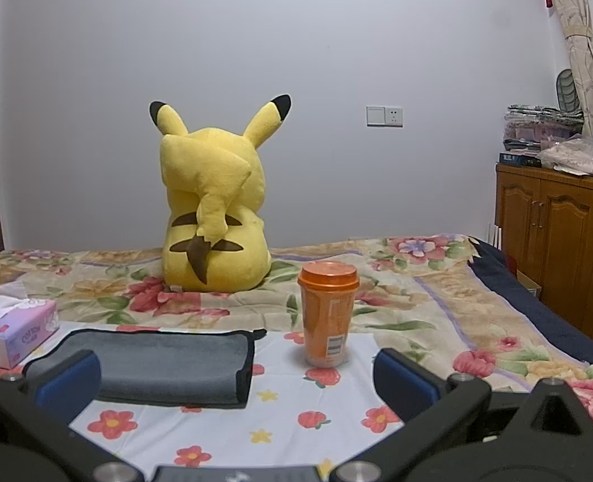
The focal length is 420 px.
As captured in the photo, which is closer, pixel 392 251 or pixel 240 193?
pixel 240 193

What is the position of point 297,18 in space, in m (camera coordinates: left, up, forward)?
(-0.033, 1.005, 1.690)

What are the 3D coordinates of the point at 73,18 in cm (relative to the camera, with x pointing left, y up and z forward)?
(105.3, 111.9, 160.4)

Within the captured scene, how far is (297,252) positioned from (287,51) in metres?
1.06

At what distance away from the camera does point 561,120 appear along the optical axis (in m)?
1.49

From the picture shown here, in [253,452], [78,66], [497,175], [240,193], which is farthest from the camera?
[497,175]

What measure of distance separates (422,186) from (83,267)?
149.6 cm

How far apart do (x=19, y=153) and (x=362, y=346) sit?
197.8 centimetres

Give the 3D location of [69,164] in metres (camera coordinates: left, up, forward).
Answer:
(1.094, 0.384, 1.776)

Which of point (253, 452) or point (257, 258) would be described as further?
point (257, 258)

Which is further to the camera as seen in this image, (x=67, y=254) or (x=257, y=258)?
(x=67, y=254)

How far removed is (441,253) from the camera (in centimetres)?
107.8

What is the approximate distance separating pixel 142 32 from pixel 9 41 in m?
0.78

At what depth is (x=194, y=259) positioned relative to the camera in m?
0.82

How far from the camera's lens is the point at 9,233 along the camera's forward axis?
1834 mm

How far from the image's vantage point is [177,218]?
2.900ft

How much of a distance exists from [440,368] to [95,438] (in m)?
0.47

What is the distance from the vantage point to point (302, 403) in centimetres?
46.4

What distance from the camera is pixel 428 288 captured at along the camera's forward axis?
0.90 meters

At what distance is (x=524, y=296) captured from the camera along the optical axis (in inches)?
32.28

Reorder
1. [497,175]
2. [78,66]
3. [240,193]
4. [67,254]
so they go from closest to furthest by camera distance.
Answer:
[240,193], [67,254], [78,66], [497,175]

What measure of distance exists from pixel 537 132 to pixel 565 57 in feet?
1.78

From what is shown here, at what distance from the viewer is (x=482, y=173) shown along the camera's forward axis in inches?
73.56
